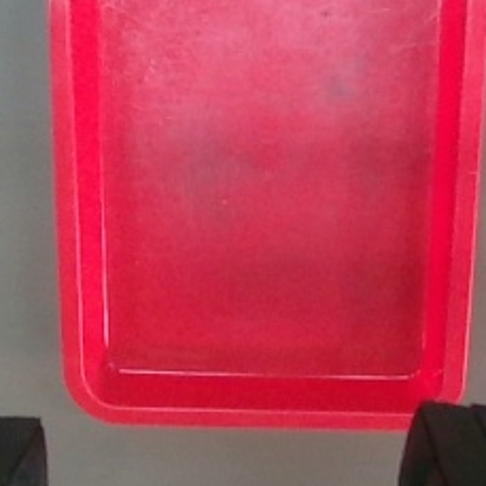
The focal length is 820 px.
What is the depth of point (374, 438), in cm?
57.8
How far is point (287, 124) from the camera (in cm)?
53.2
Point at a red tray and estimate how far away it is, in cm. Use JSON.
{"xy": [270, 71], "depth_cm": 52.6}
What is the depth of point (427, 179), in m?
0.537
